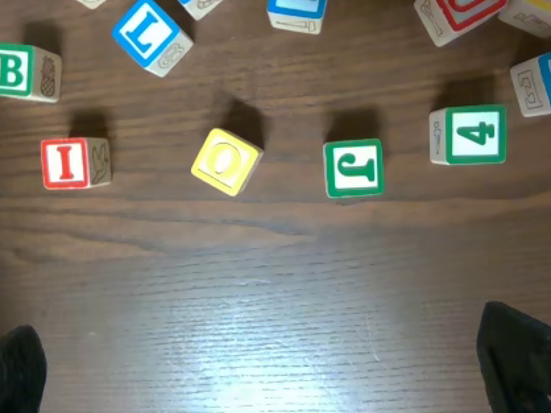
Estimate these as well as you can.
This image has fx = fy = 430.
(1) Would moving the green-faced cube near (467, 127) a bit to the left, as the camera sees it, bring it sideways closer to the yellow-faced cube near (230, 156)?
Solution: yes
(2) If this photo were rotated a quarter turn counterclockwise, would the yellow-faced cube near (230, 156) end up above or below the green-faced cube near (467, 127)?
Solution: below
